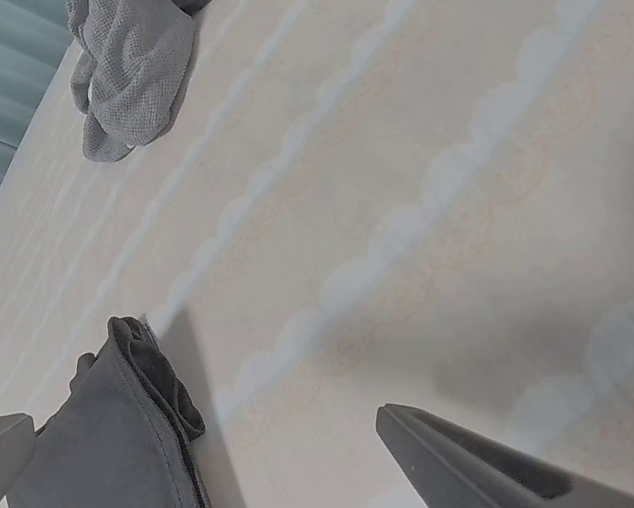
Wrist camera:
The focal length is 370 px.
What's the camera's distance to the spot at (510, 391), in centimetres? 11
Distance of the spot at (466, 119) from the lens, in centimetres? 14
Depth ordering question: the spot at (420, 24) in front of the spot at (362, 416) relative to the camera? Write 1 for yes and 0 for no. 0
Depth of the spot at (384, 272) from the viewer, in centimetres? 14
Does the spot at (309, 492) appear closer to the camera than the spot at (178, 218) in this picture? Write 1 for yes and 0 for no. 1
